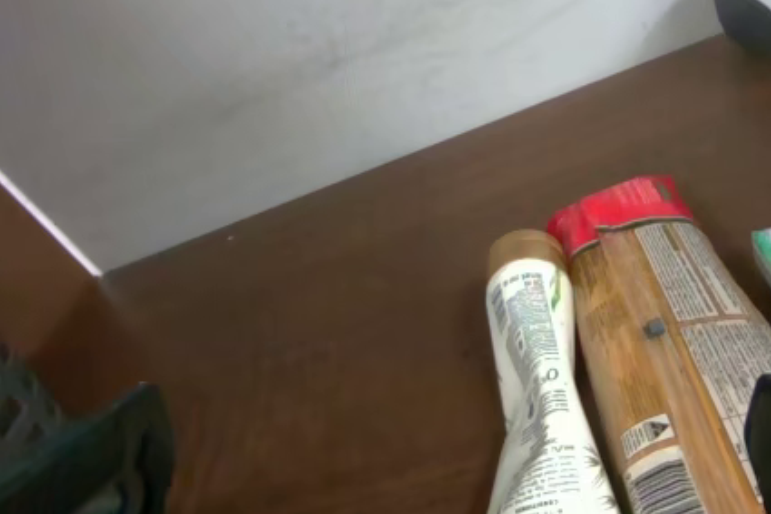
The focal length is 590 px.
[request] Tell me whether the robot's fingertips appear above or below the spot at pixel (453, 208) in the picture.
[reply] below
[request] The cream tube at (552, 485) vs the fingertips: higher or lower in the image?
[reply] lower
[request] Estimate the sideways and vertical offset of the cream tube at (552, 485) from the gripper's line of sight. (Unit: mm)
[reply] right: 34 millimeters; down: 119 millimeters
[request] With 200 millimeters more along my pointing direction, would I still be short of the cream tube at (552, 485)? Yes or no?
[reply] no
